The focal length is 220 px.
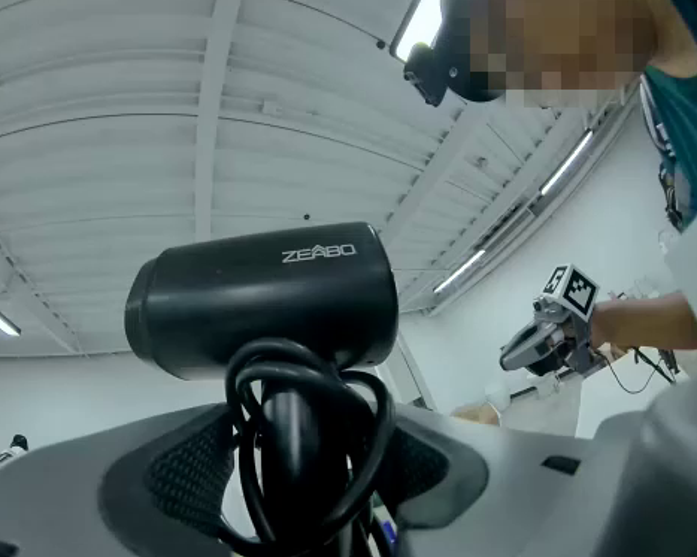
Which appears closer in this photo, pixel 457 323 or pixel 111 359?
pixel 111 359

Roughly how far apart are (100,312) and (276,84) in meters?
2.852

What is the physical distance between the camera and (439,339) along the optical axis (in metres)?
5.358

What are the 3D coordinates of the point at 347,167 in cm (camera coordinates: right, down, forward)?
(0.9, -90.5, 177.3)

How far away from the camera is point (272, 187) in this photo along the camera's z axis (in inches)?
63.14

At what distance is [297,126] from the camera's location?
1319 millimetres

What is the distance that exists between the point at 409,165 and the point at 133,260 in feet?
8.696

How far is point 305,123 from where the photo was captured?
132.5 cm

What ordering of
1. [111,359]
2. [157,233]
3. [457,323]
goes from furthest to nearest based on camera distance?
[457,323]
[111,359]
[157,233]

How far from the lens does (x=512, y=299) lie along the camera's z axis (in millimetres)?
4337

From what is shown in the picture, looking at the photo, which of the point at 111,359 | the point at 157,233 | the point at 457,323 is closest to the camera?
the point at 157,233

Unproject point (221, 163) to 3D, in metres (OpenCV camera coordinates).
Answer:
(-0.808, -0.787, 1.261)

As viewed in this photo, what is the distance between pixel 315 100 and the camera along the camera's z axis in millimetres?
1230

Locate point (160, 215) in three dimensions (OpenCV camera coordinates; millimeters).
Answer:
(-1362, -498, 1286)

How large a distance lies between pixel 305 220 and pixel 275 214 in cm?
30.6

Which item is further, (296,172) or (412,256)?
(412,256)

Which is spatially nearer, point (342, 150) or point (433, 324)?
point (342, 150)

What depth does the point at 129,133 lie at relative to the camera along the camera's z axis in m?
0.788

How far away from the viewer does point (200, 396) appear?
2337 millimetres

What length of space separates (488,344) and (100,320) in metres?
6.841

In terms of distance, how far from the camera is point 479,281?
4.898 metres

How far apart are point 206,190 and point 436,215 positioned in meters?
2.666

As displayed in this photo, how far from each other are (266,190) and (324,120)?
664 millimetres
